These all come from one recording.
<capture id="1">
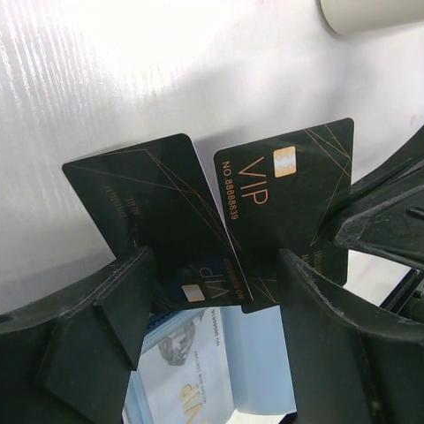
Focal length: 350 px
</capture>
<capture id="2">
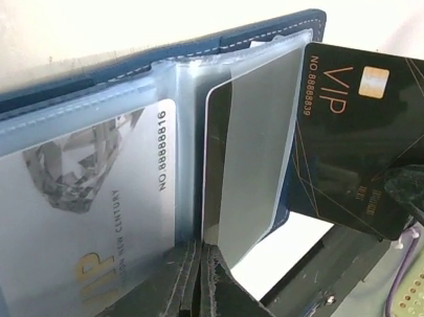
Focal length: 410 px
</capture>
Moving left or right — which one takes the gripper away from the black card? left
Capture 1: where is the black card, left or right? left
